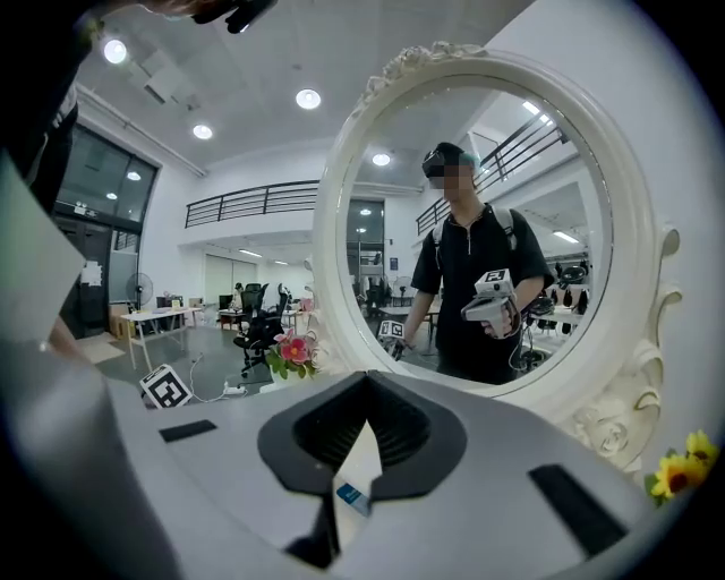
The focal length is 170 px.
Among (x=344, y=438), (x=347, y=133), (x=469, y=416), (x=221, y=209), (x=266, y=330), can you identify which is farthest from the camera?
(x=221, y=209)

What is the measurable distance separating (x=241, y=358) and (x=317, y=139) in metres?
4.95

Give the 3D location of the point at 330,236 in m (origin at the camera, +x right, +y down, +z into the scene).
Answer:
(-0.080, -0.116, 0.365)

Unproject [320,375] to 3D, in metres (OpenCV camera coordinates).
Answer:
(-0.104, 0.194, 0.354)

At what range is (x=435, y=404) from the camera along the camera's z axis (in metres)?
0.06

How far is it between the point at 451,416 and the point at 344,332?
0.27 m

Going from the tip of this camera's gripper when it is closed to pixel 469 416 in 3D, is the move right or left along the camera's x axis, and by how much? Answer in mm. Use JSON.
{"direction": "right", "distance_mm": 48}

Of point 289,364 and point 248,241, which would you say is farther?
point 248,241

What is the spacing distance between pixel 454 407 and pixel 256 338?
2311mm

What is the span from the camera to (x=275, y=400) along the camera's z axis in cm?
6.7

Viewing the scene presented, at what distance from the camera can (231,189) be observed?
344.5 cm

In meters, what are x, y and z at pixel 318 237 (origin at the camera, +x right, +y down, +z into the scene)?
(-0.105, -0.114, 0.363)

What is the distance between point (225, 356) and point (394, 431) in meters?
3.33

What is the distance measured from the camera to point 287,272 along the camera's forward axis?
16.652 feet

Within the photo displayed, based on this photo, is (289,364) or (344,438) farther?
(289,364)

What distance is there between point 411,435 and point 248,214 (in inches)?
187.97

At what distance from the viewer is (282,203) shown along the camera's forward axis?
3487 mm

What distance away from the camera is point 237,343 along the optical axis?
5.665 feet

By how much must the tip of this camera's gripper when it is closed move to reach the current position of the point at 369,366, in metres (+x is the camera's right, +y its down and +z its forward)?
(0.013, 0.079, 0.171)

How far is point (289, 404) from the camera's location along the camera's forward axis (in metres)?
0.06

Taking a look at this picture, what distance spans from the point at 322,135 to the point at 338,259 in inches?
187.99

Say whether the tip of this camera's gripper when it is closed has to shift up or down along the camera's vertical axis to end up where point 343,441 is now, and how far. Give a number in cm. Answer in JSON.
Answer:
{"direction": "down", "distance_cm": 3.3}

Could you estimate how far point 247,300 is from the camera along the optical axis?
2.70 m

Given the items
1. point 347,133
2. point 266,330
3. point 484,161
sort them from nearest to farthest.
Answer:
point 347,133 < point 266,330 < point 484,161

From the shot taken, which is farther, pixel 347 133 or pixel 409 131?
pixel 409 131

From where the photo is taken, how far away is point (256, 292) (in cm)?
266.7

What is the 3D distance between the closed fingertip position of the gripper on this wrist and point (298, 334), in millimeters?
306
